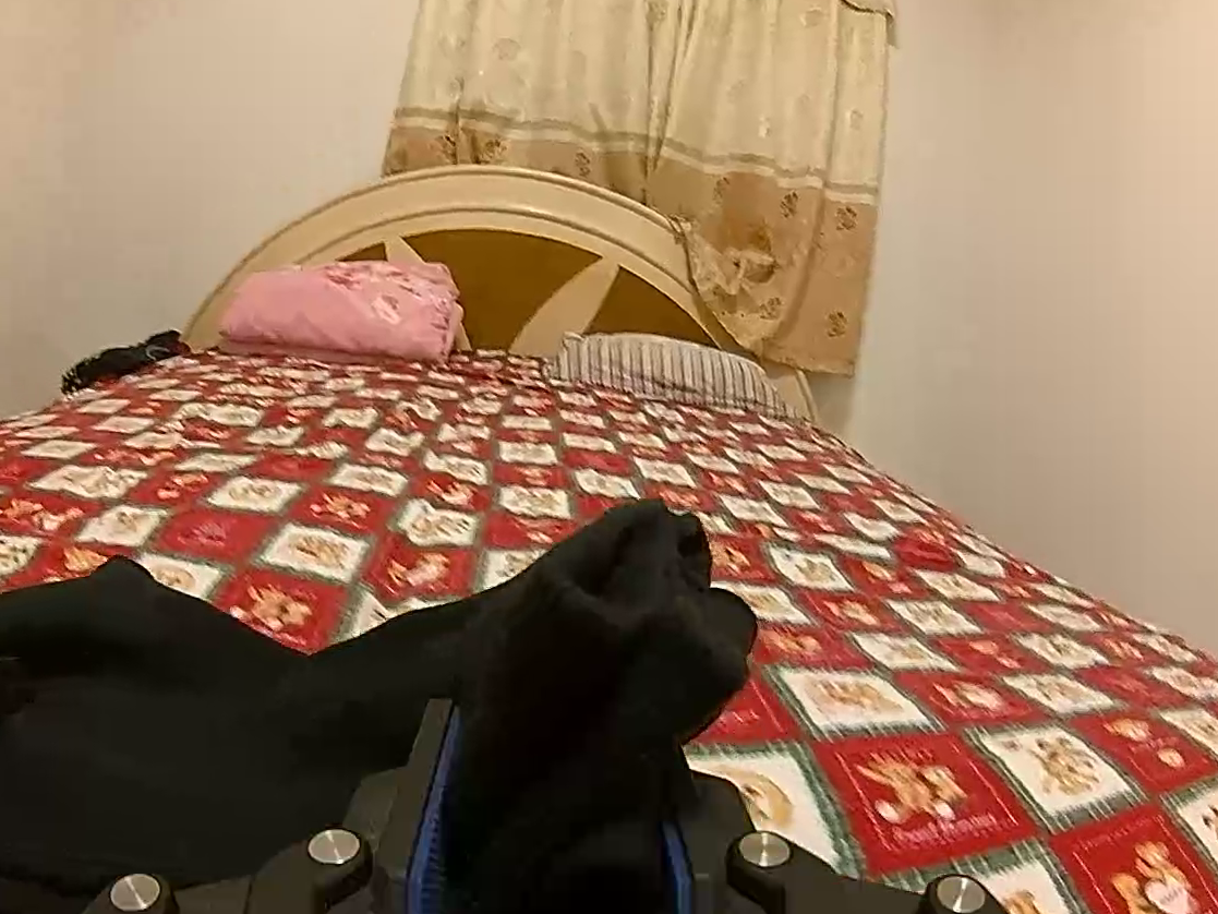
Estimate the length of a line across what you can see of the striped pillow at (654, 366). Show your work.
Actual span ~ 53.5 cm
Opposite edges: (561, 349), (774, 388)
Apparent span = sqrt((774 - 561)**2 + (388 - 349)**2) = 217 px
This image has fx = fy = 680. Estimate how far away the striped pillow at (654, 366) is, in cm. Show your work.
Depth = focal length * actual span / apparent span = 680 * 53.5 / 217 = 167.6 cm
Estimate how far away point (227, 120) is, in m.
1.631
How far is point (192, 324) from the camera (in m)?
1.829
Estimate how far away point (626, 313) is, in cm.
182.5
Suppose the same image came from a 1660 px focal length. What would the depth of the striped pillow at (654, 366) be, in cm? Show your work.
Depth = focal length * actual span / apparent span = 1660 * 53.5 / 217 = 409.3 cm
